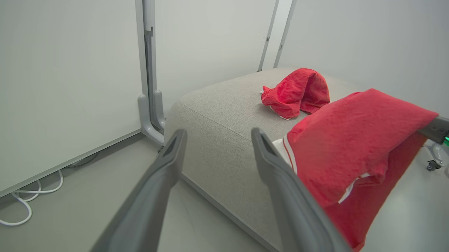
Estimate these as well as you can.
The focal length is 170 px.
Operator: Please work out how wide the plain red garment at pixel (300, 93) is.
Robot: 151 millimeters.
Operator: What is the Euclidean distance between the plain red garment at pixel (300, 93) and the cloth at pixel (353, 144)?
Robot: 251 millimeters.
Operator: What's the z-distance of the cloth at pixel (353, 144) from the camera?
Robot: 188 millimeters.
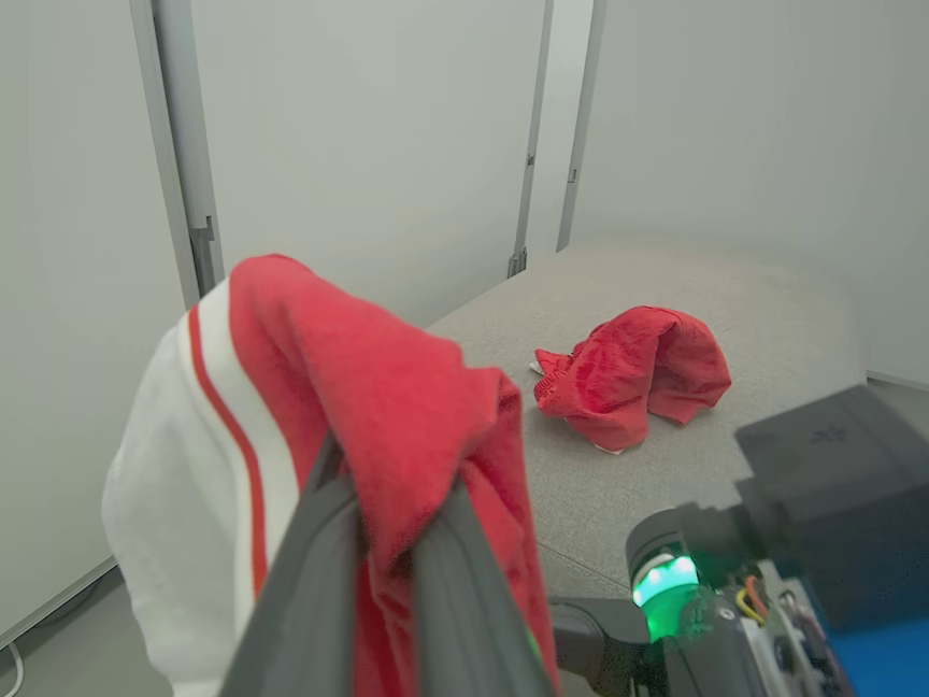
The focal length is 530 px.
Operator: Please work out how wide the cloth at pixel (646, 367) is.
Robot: 97 millimeters.
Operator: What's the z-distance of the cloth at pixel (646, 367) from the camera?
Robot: 463 millimeters.
